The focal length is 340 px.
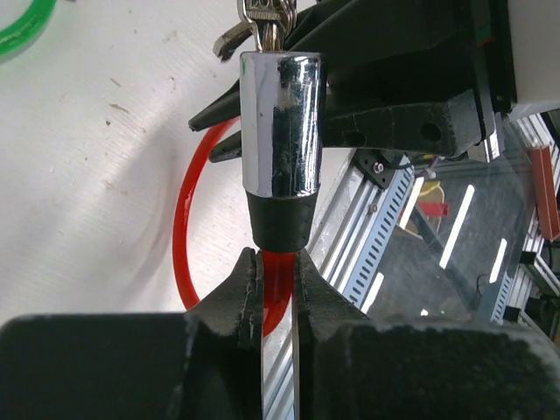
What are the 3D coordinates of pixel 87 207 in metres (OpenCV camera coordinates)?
(-0.159, -0.005, 0.279)

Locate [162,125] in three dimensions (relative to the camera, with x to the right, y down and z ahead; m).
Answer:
(-0.108, -0.080, 0.312)

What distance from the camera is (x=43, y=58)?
26.2 centimetres

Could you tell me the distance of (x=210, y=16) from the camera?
1.102 ft

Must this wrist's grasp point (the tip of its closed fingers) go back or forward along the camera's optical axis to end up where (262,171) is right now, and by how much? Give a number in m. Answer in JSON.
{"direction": "back", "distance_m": 0.046}

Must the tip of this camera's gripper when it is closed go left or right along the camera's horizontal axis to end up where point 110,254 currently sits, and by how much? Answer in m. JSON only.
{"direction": "left", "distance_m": 0.144}

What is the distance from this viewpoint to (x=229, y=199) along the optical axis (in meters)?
0.348

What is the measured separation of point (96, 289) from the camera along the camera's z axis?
0.283 m

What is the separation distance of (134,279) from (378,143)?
248 millimetres

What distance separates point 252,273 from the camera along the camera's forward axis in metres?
0.108

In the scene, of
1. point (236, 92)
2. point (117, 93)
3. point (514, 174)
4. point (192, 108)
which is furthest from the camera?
point (514, 174)

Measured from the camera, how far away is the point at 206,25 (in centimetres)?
33.4

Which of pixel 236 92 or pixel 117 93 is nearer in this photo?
pixel 236 92

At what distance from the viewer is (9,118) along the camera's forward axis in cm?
25.1

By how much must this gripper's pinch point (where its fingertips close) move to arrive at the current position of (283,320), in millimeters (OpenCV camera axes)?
(4, 104, 240)

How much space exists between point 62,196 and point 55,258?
0.049 m

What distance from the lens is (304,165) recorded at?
0.103m

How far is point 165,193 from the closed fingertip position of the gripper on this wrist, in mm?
198

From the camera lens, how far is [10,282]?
9.95 inches

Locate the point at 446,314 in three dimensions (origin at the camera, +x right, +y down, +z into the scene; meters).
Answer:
(0.274, 0.167, 0.561)

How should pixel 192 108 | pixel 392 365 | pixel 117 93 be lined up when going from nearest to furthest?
1. pixel 392 365
2. pixel 117 93
3. pixel 192 108

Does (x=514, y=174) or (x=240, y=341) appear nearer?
(x=240, y=341)

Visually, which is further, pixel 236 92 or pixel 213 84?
pixel 213 84

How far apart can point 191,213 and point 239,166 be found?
70 millimetres

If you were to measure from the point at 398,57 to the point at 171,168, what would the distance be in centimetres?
23.9

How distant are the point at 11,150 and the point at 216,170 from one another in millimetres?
163
